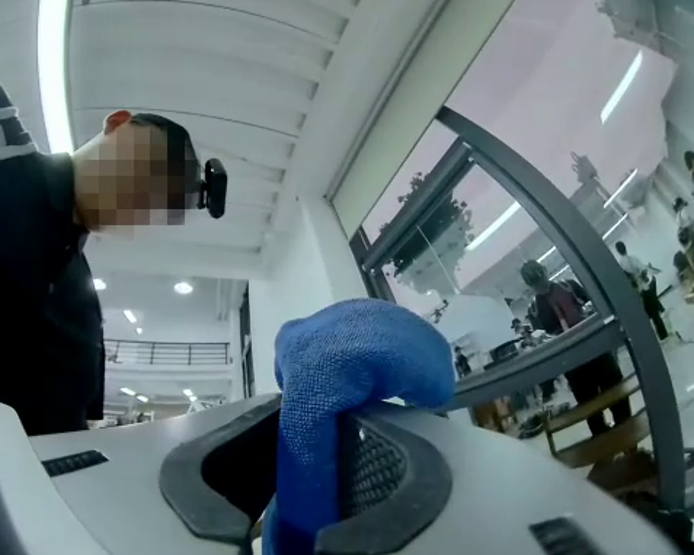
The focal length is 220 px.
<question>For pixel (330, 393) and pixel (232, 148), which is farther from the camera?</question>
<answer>Pixel (232, 148).</answer>
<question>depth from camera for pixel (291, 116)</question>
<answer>Approx. 1.41 m.</answer>
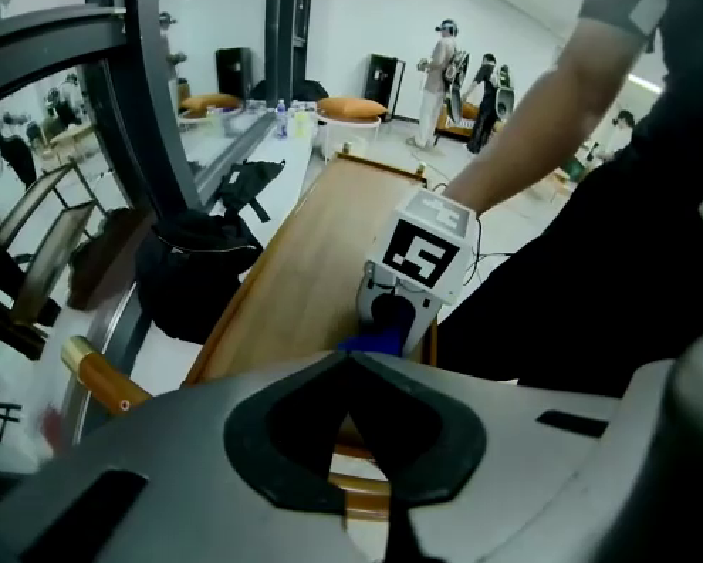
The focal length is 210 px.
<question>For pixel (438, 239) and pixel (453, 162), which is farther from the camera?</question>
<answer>Pixel (453, 162).</answer>
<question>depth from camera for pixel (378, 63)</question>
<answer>Approx. 2.18 m.</answer>
